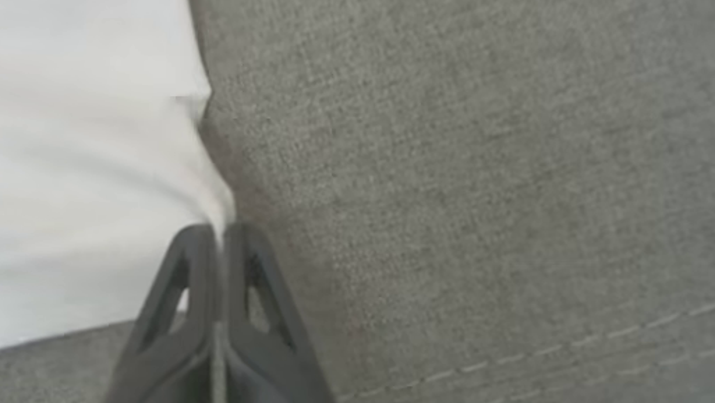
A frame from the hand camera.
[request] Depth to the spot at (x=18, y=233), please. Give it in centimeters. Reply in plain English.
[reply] That's 13.0 cm.
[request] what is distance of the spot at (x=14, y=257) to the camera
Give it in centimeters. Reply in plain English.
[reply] Close to 13.0 cm.
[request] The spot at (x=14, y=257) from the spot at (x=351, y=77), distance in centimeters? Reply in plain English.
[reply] I'd say 7.6 cm.
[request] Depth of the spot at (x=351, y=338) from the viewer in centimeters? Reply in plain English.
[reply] 12.9 cm from the camera.
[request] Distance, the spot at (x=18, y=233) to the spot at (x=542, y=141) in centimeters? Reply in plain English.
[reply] They're about 10.1 cm apart.
